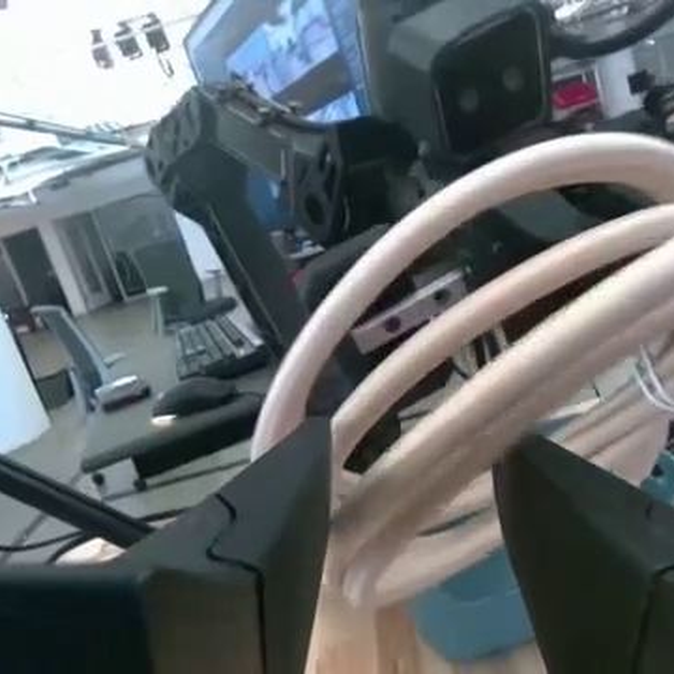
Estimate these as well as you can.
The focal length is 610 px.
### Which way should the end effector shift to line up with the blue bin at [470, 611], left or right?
Right, no doubt.

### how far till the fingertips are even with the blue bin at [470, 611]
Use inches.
I'd say 7.4 inches.

